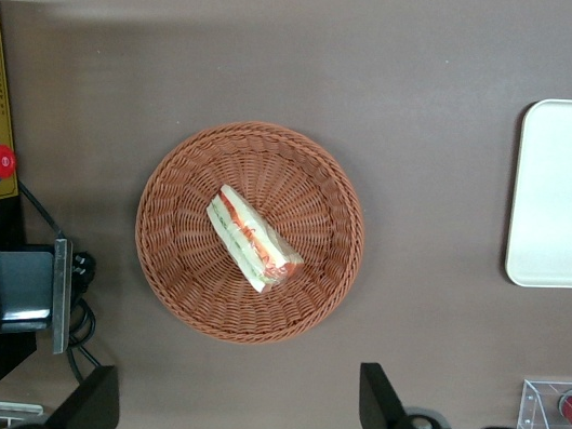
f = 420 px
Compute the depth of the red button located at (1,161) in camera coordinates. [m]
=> 0.521 m
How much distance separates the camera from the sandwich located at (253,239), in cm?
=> 49.4 cm
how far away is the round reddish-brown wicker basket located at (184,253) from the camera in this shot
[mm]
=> 588 mm
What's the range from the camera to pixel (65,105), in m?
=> 0.568 m
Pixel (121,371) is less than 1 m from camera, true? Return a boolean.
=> true
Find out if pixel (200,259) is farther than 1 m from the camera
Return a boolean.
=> false
